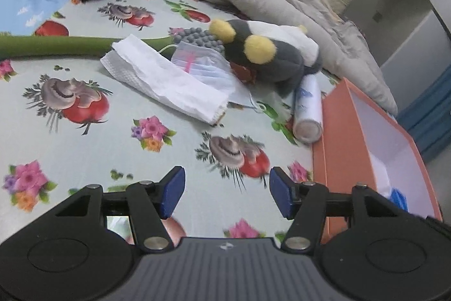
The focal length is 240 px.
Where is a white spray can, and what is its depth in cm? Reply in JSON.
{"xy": [307, 110], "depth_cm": 44.7}
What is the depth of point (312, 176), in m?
0.404
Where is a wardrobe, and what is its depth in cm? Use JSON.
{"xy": [421, 11], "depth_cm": 138.5}
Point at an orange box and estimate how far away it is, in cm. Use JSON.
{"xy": [334, 146], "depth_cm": 39.4}
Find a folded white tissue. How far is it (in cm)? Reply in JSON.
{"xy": [164, 81], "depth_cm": 34.8}
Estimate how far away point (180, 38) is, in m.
0.393
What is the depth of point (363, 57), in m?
1.028
